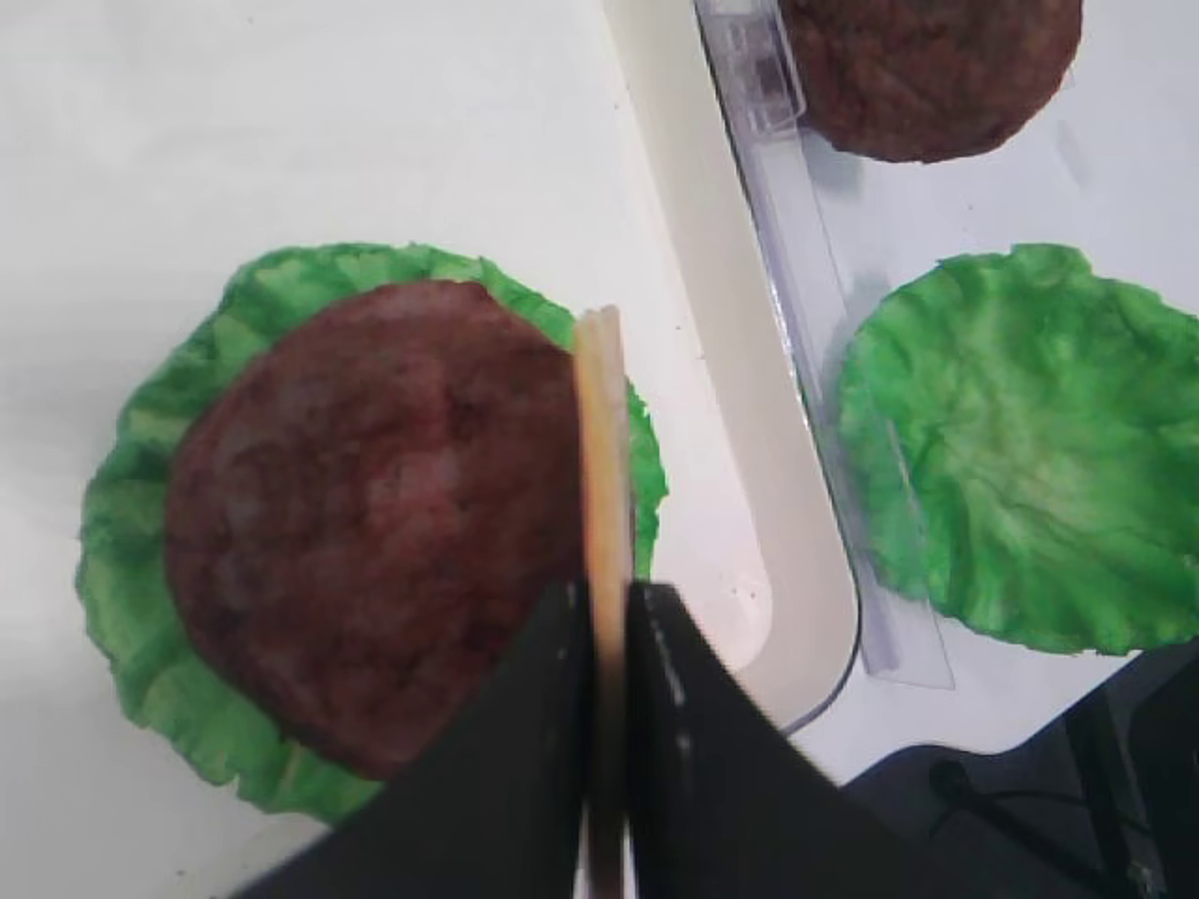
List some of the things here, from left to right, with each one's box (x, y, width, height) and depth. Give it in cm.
1. white tray: [0, 0, 858, 899]; 19.1 cm
2. green lettuce leaf: [77, 243, 590, 579]; 16.0 cm
3. brown meat patty: [165, 281, 418, 498]; 15.0 cm
4. brown meat patty: [781, 0, 302, 163]; 23.5 cm
5. green lettuce leaf: [839, 245, 360, 409]; 25.2 cm

